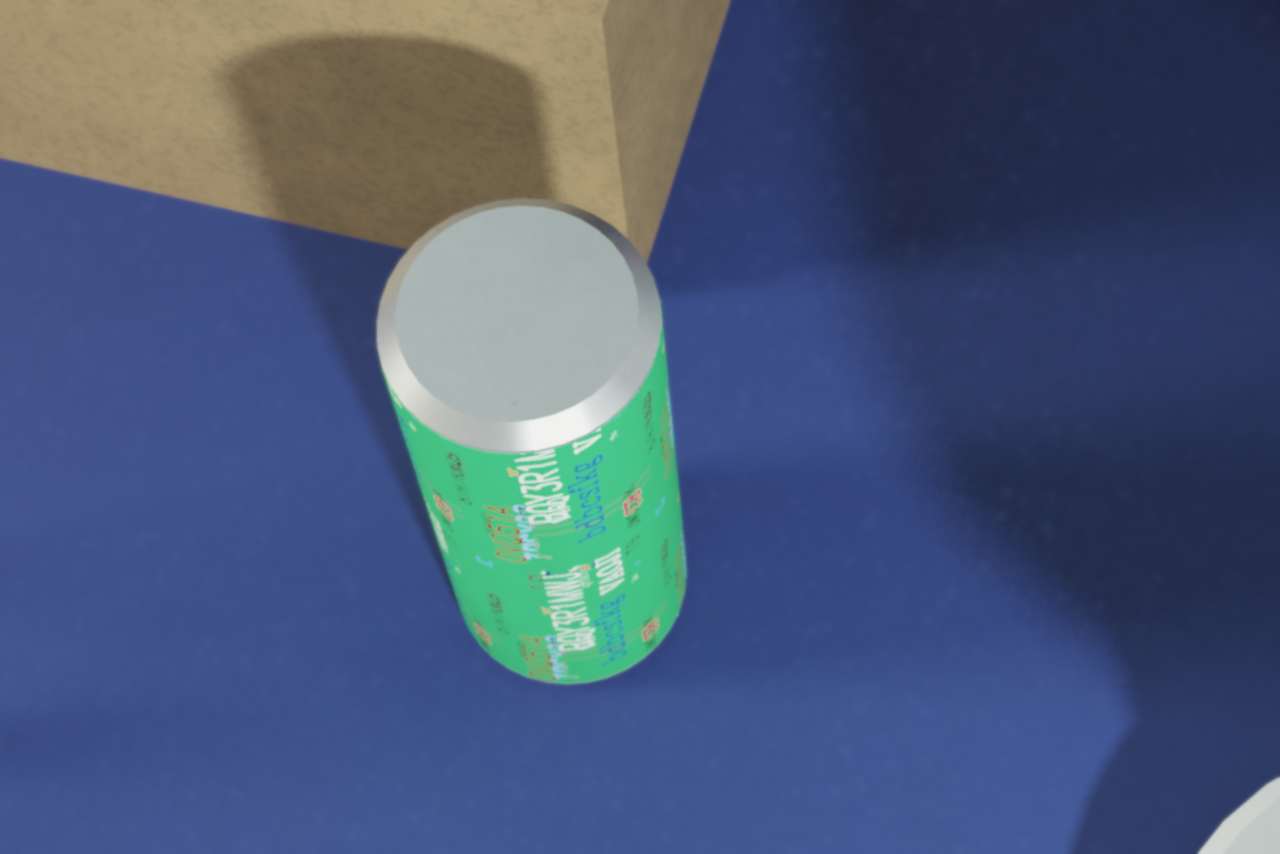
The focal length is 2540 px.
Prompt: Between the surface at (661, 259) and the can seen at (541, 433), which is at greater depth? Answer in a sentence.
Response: Ranking the surface at (661, 259) and the can seen at (541, 433) by depth, the farther comes out as the surface at (661, 259).

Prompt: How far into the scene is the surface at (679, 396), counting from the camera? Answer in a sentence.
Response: The range from the camera to the surface at (679, 396) is 607 millimeters.

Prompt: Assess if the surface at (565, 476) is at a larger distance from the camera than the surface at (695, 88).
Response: no

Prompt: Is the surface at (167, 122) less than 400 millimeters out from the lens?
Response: no

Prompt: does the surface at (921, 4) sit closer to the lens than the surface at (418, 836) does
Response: no

